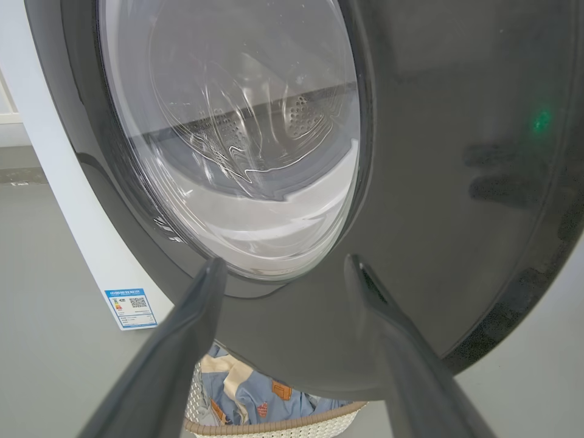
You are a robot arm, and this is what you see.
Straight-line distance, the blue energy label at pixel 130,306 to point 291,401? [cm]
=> 32.7 centimeters.
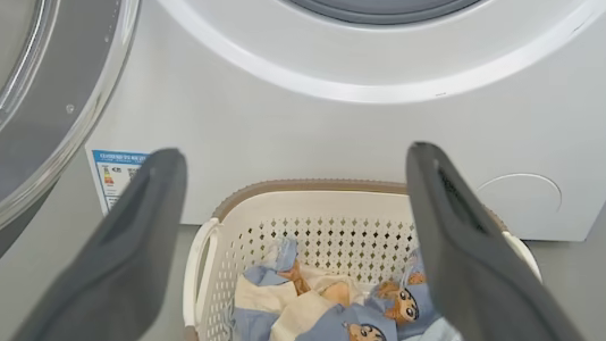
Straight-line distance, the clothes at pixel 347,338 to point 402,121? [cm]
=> 20.1 centimeters.
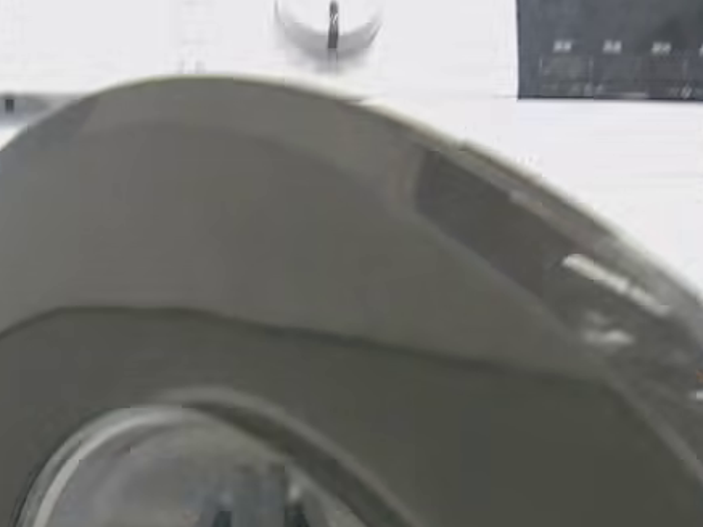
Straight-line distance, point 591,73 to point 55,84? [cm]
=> 26.0 centimeters.
